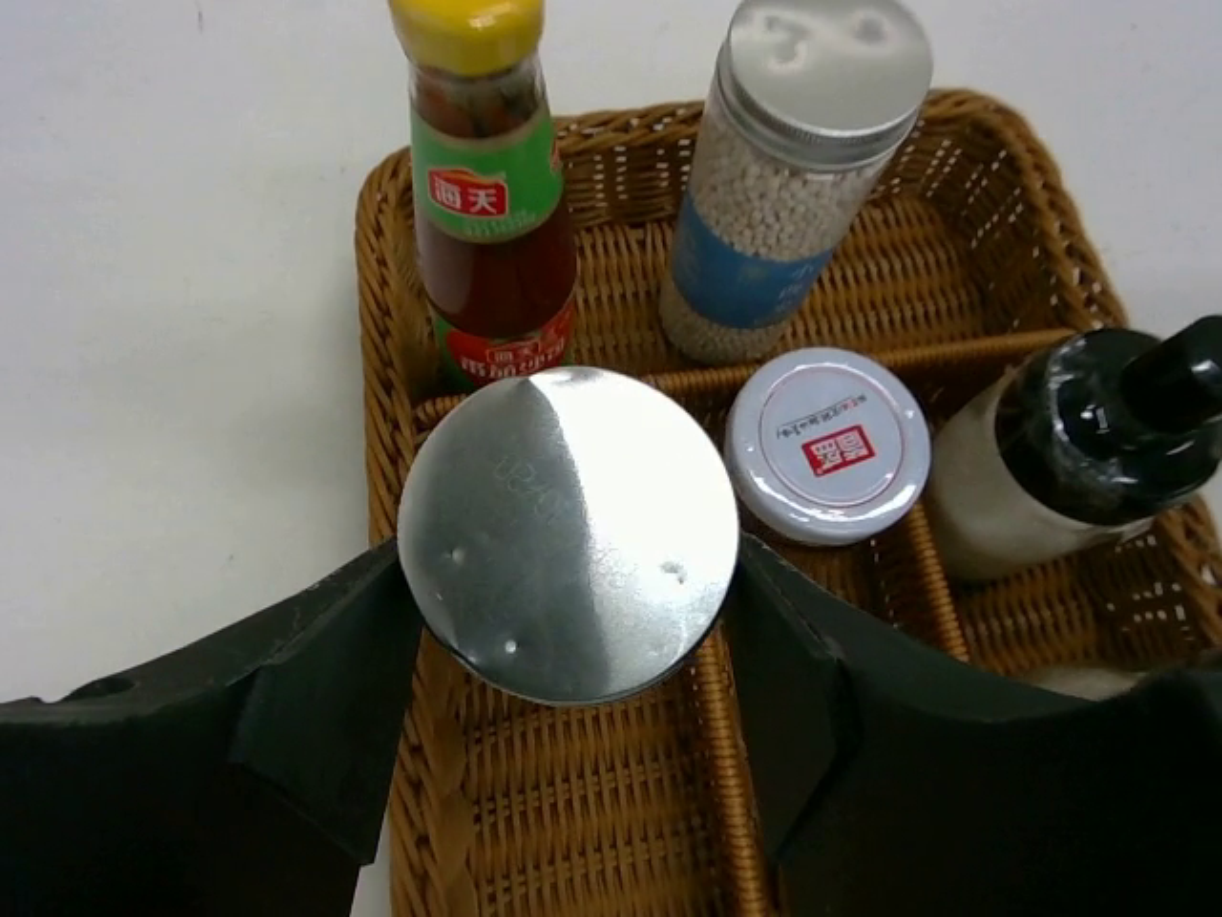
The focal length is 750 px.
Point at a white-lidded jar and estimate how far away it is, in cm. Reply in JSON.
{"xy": [825, 430], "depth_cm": 22.3}
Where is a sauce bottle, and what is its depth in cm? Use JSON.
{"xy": [493, 230], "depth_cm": 20.1}
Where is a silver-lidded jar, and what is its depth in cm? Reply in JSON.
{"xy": [821, 85], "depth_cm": 19.9}
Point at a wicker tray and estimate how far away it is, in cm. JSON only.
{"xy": [527, 810], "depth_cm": 27.0}
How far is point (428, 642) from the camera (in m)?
0.256
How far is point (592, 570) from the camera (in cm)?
11.7
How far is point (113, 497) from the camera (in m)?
0.313
